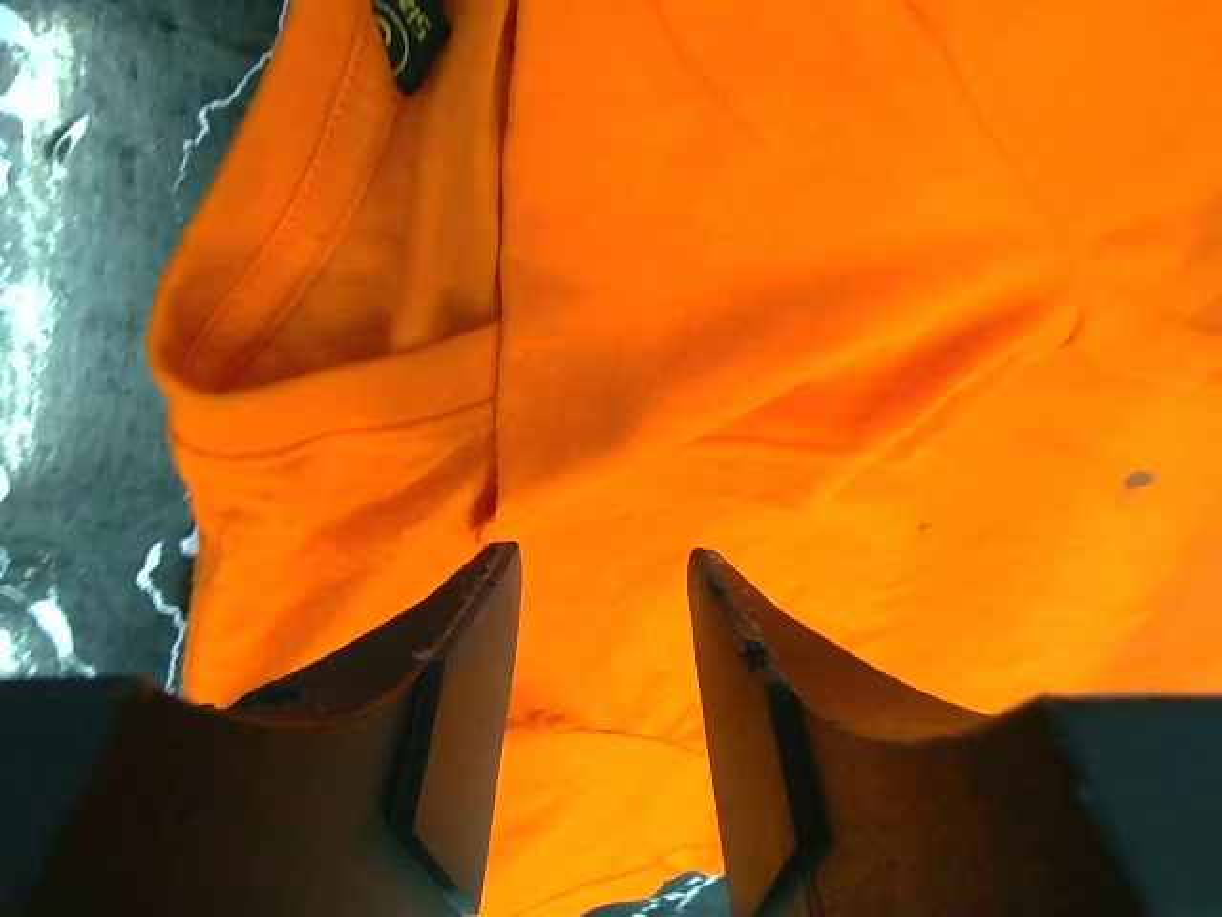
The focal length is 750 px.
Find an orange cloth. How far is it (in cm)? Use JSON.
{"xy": [833, 295], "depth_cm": 18.6}
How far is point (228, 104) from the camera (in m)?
0.130
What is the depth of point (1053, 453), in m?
0.263
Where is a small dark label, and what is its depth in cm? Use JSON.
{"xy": [413, 56], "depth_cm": 13.4}
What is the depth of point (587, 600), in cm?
21.9
